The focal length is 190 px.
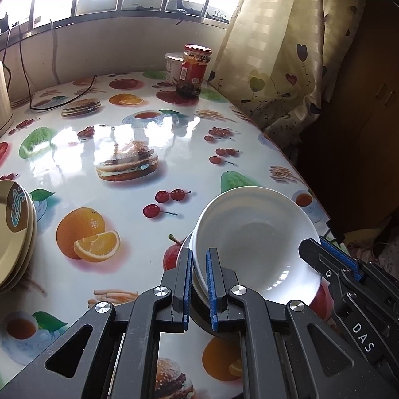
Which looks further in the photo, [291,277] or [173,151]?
[173,151]

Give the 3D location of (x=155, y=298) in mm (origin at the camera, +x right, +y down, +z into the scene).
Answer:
(-18, 41, 70)

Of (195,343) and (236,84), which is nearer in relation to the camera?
(195,343)

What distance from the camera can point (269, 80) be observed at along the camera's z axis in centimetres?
49.8

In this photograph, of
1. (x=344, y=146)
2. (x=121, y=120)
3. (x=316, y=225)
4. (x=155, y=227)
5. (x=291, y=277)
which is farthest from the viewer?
(x=344, y=146)

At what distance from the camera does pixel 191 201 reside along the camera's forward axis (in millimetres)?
245

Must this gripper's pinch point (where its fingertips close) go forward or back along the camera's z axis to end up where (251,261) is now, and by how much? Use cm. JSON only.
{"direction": "forward", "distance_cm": 2.3}

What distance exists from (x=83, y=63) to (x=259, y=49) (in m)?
0.534

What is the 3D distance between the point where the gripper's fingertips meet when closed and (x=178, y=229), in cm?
9.3

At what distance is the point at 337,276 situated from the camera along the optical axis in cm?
9.5

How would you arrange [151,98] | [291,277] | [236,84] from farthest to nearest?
[236,84] > [151,98] > [291,277]

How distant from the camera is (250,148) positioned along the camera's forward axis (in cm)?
34.9

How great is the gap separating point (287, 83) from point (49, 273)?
79.0 cm

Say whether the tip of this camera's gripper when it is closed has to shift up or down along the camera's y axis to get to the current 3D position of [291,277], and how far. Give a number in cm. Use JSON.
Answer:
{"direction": "down", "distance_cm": 2.7}

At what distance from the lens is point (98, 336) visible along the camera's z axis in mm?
46

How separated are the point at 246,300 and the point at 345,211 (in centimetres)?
104.1

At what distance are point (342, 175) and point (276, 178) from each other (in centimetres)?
75.1

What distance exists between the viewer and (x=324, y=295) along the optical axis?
20.4cm

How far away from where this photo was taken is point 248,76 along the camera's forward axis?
48.9 centimetres

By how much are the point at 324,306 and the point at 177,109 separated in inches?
17.86

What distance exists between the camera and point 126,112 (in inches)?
13.11

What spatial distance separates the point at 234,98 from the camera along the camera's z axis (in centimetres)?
56.3

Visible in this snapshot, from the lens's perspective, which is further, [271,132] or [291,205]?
[271,132]

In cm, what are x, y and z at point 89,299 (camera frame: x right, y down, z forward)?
(-11.1, 10.0, 14.7)

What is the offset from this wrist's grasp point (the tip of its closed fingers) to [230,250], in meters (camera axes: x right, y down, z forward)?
(0.027, 0.003, 0.020)

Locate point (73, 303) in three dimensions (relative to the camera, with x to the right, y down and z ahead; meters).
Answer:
(-0.129, 0.105, 0.138)

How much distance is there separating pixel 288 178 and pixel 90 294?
0.359 metres
